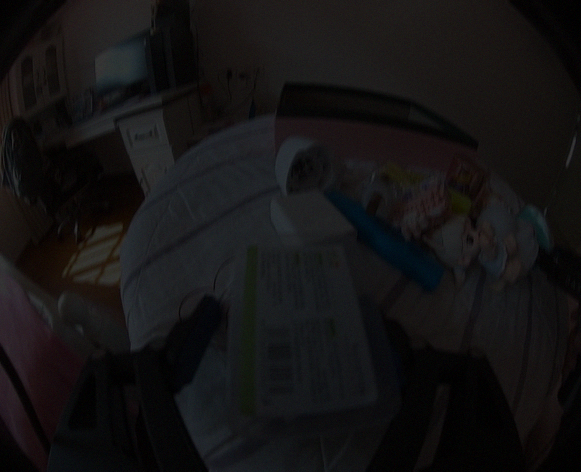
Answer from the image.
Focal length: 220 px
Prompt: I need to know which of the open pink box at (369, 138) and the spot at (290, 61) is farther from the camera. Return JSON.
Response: {"value": "spot at (290, 61)"}

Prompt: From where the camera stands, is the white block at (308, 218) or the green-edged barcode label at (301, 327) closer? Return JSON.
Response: {"value": "green-edged barcode label"}

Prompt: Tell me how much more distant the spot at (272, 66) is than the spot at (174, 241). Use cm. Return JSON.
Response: {"value_cm": 87.1}

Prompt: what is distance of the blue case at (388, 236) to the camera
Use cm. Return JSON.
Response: {"value_cm": 13.1}

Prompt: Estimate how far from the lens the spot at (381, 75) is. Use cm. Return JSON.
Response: {"value_cm": 99.0}

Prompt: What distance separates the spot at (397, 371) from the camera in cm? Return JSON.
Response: {"value_cm": 6.4}

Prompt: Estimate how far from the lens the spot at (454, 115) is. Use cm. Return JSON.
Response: {"value_cm": 105.9}

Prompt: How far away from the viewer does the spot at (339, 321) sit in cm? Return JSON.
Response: {"value_cm": 8.0}

